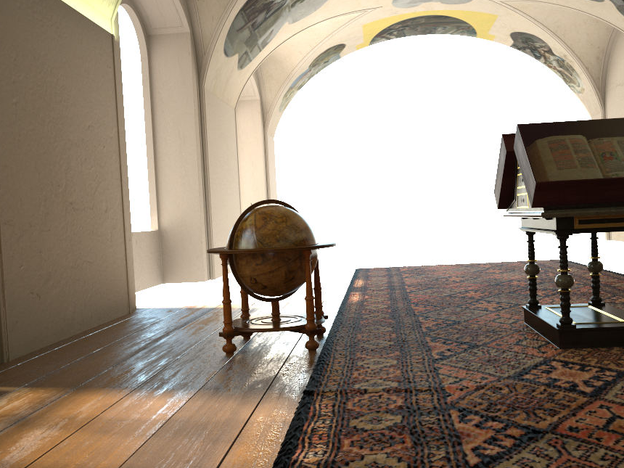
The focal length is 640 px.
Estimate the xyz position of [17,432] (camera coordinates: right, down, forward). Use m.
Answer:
(-1.84, 1.24, 4.06)

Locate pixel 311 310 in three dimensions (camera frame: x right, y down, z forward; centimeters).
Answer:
(0, 71, 596)

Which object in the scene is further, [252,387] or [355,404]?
[252,387]

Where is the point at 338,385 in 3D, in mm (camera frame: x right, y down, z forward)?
(191, 1092, 4619)

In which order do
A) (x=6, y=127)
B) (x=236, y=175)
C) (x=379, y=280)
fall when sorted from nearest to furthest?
(x=6, y=127), (x=379, y=280), (x=236, y=175)

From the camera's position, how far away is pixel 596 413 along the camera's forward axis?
3.66 metres

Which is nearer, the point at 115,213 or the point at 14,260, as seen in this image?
the point at 14,260

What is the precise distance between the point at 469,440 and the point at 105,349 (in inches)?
175

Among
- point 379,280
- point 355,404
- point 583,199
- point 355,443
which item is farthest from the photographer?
point 379,280

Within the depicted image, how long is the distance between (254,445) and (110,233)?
5.93 meters

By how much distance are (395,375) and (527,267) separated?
8.01ft

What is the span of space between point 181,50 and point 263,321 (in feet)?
29.2

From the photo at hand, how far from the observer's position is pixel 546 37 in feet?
65.8

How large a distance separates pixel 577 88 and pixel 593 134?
59.1ft

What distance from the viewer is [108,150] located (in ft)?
29.3

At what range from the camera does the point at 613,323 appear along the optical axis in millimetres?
5412

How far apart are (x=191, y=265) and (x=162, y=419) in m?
9.68

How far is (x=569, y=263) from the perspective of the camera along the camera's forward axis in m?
13.1

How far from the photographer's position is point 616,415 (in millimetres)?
3606

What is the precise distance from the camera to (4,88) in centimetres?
652

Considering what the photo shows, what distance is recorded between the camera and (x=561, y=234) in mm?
5306

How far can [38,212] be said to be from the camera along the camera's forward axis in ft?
23.1

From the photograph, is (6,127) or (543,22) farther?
(543,22)
